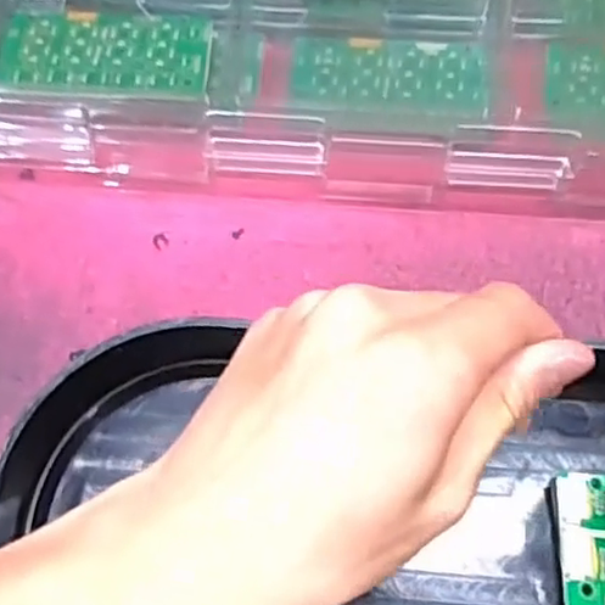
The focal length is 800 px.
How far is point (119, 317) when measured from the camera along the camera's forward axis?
331 mm

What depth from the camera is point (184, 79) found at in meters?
0.345

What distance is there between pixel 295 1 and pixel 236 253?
4.87 inches

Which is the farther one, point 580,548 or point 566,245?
point 566,245

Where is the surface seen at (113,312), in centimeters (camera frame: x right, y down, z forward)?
(-8.0, 0.4, 33.2)

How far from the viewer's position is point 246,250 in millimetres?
343

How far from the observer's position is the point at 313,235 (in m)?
0.346

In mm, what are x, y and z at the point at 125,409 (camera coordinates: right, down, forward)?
(-70, 42, 314)

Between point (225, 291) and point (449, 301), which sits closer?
point (449, 301)

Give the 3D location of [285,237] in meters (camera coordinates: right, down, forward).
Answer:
(-0.007, -0.028, 0.346)

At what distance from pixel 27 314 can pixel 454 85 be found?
21.6 cm

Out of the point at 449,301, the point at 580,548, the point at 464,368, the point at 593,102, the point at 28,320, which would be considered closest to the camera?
the point at 464,368

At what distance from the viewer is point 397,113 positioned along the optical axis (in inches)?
14.11

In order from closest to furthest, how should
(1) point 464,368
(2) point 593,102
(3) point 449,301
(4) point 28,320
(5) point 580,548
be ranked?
(1) point 464,368 < (3) point 449,301 < (5) point 580,548 < (4) point 28,320 < (2) point 593,102

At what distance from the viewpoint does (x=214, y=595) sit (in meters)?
0.199

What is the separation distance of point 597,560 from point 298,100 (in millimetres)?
222

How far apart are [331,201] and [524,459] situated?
132 mm

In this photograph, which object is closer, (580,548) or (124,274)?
(580,548)

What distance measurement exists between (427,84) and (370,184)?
0.056 metres

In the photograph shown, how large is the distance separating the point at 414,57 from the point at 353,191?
0.073 metres

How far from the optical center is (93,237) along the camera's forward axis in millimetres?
342

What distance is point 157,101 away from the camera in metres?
0.339

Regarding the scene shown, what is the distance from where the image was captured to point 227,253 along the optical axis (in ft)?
1.121
